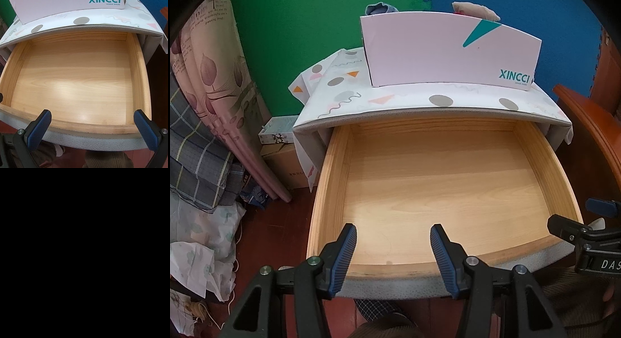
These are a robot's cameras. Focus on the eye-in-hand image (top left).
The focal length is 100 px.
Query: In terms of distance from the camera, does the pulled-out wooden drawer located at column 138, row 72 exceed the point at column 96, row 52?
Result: Nope.
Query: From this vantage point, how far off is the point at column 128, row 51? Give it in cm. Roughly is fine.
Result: 25 centimeters.
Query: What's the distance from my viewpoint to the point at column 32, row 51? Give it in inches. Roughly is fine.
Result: 13 inches.
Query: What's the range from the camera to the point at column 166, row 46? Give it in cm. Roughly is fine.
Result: 15 centimeters.
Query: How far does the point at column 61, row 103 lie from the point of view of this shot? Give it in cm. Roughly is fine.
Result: 24 centimeters.
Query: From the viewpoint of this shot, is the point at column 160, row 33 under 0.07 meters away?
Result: Nope.
